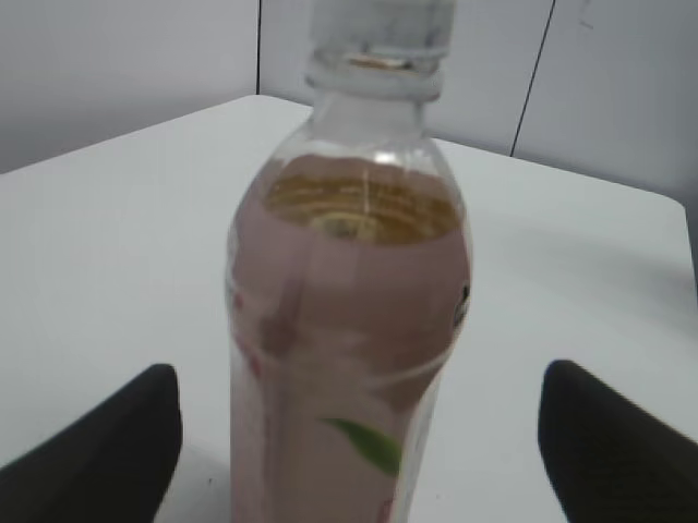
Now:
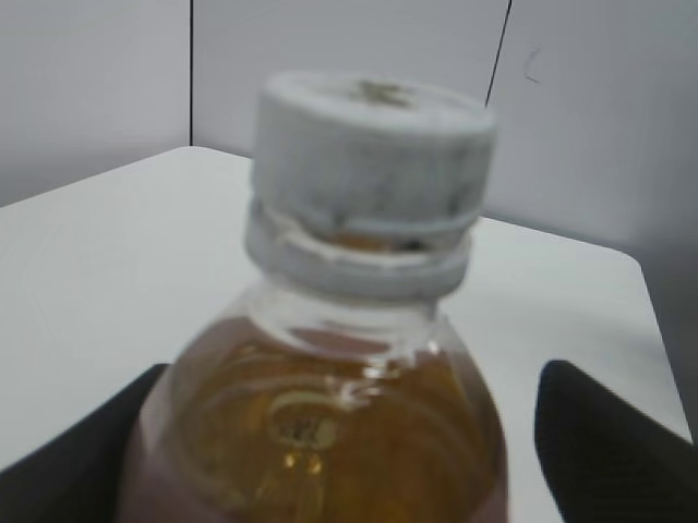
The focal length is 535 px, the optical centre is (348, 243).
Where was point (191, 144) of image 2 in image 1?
[258, 93]
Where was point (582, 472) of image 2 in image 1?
on the gripper
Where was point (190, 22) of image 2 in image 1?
out of view
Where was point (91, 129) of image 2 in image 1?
[170, 77]
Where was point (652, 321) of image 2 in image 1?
[686, 258]
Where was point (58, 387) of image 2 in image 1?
[155, 278]
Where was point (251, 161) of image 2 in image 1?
[308, 107]
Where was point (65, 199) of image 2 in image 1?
[151, 138]
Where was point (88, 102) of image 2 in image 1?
[168, 52]
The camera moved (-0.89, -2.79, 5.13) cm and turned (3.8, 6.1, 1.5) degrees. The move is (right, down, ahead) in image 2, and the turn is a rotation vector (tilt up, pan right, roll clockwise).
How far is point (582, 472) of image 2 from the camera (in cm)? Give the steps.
Match in image 1: it moves with the camera, so can't triangulate
Depth by eye ≈ 9.9 cm
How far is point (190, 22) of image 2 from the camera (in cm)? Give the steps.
Match in image 1: out of view, so can't triangulate
Depth by eye ≈ 68.6 cm
